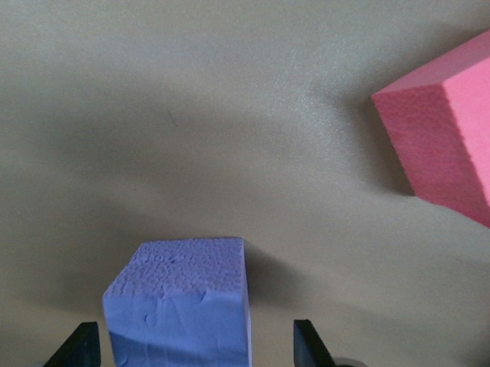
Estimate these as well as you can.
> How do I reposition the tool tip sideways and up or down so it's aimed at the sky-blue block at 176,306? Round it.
left by 0.01 m, up by 0.03 m
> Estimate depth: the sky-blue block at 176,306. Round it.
roughly 0.12 m
